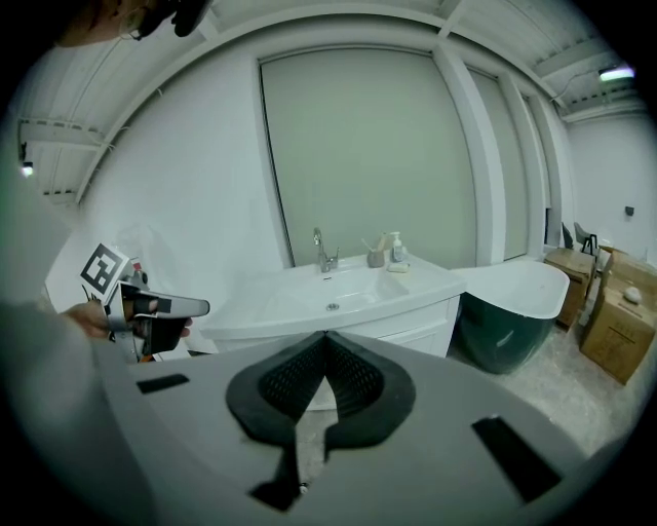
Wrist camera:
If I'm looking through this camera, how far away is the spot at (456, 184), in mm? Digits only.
934
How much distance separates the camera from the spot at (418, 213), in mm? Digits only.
994
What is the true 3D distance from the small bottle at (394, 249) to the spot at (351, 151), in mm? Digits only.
693
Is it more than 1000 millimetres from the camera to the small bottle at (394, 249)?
no
